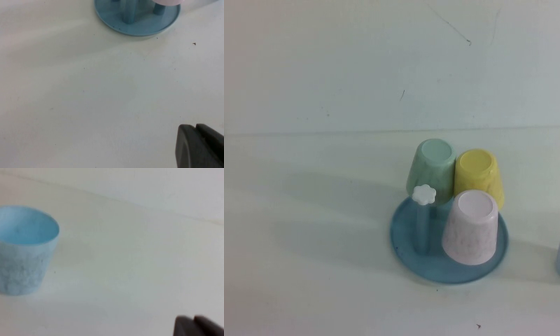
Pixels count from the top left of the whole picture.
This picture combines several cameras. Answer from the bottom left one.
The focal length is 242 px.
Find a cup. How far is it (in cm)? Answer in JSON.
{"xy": [18, 250], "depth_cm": 22.7}
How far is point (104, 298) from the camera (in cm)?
32.2
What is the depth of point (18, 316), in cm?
26.3
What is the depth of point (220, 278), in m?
0.445
